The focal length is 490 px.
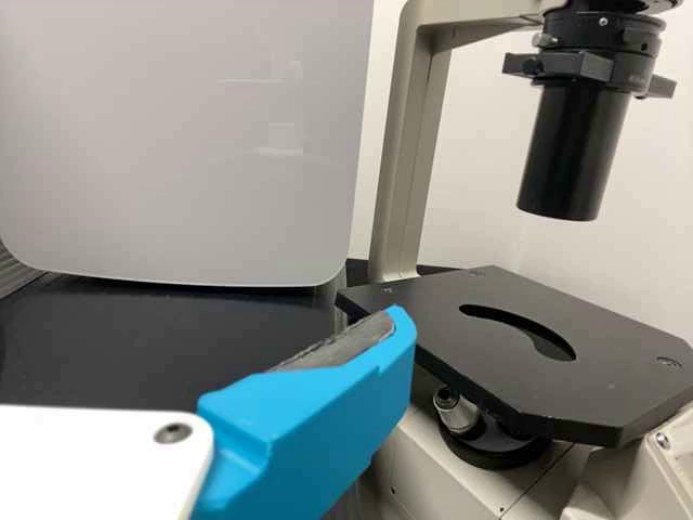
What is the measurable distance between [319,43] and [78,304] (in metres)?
0.281

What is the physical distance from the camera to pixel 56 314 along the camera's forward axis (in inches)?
15.17

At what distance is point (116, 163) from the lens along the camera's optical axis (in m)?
0.365

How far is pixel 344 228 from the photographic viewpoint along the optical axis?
1.282ft

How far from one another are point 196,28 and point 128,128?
0.086 metres

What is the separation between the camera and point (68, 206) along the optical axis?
37.8cm

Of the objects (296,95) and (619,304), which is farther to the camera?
(619,304)

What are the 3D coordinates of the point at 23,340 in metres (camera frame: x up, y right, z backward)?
(-0.058, -0.230, -0.350)

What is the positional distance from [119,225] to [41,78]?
114 mm

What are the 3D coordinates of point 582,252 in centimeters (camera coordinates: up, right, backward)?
(1.1, 41.4, -86.2)

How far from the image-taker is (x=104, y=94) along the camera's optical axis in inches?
13.50

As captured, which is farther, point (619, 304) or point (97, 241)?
point (619, 304)

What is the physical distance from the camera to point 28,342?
34.7 centimetres

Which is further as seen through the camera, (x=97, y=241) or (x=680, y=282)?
(x=680, y=282)

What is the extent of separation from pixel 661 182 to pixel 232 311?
0.682 meters

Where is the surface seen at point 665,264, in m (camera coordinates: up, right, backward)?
(-0.009, 0.492, -0.756)

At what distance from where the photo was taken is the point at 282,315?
1.326 feet

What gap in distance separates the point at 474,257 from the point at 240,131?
74.0cm

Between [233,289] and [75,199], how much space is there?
0.142 metres

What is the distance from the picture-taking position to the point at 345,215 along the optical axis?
0.389 metres

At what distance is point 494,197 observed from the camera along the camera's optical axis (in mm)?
960
